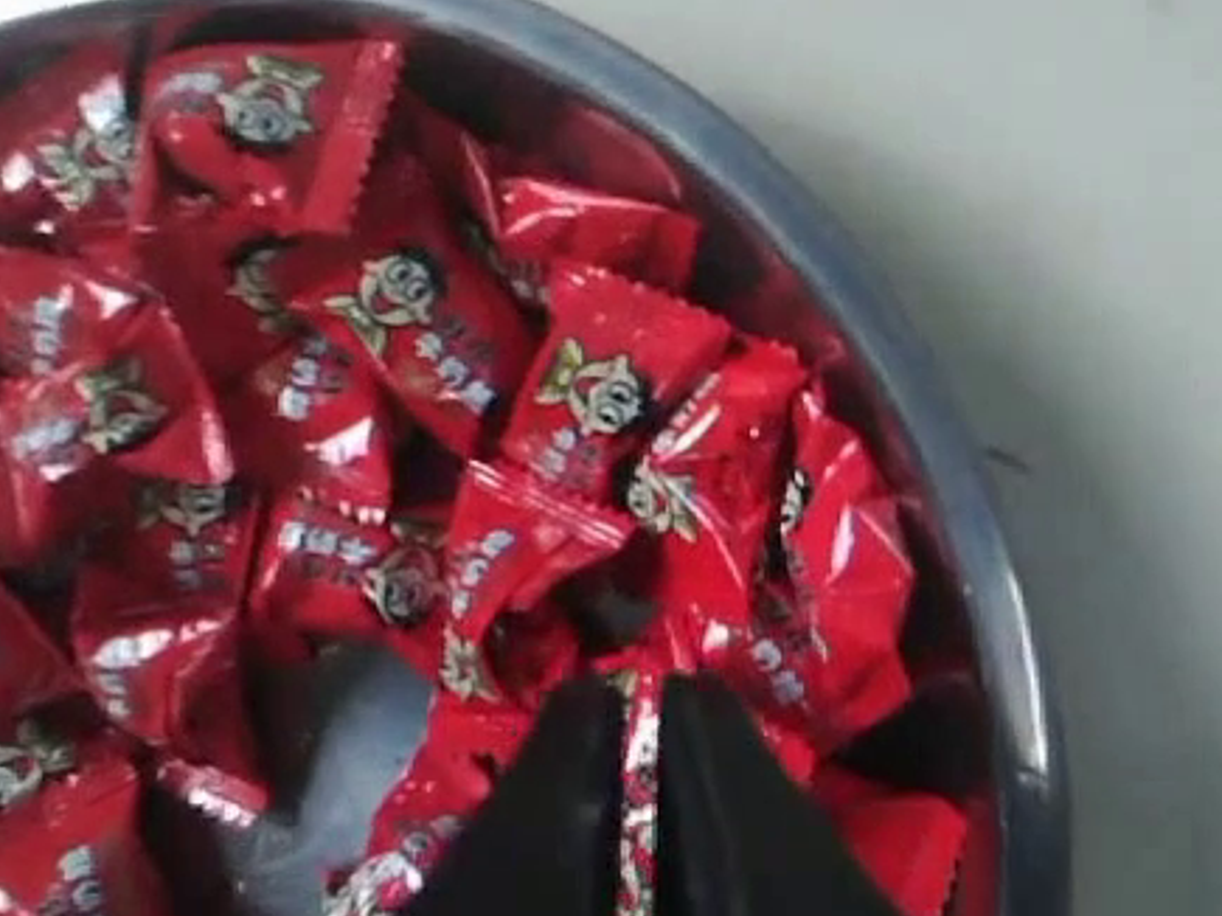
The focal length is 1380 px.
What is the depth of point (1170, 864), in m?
0.19
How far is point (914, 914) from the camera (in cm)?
17.0
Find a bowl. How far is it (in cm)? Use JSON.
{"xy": [498, 57], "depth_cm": 18.8}
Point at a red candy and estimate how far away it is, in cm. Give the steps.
Location: (625, 352)
Edge pixels: (572, 489), (648, 289)
Span in the image = sqrt((648 - 572)^2 + (489 - 289)^2) = 214 px
Actual span: about 3.1 cm
Distance = focal length * actual span / span in the image = 1380 * 3.1 / 214 = 20.0 cm
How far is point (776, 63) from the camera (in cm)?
21.7
